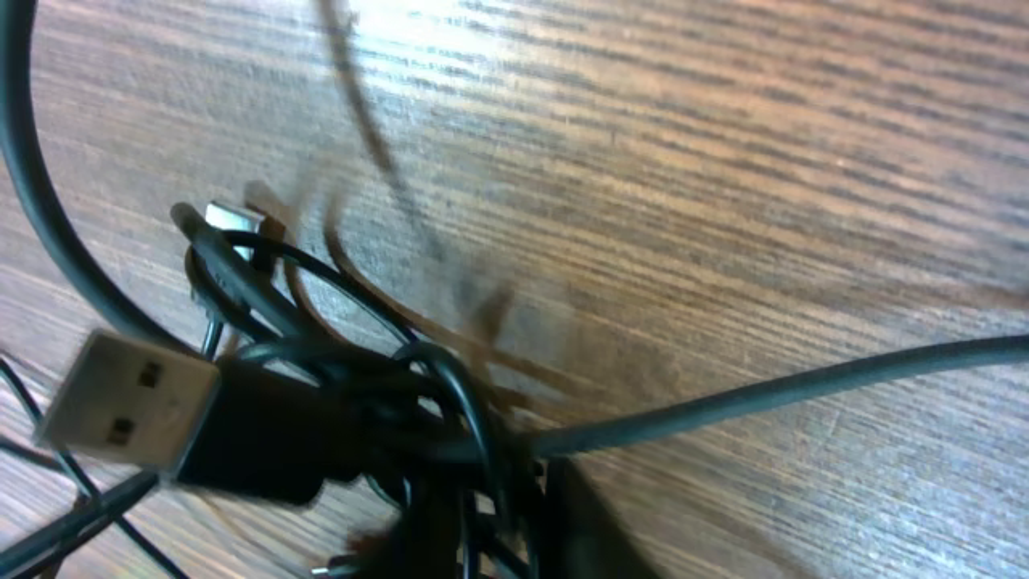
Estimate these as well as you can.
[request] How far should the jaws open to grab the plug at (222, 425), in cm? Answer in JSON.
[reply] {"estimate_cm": 1.9}
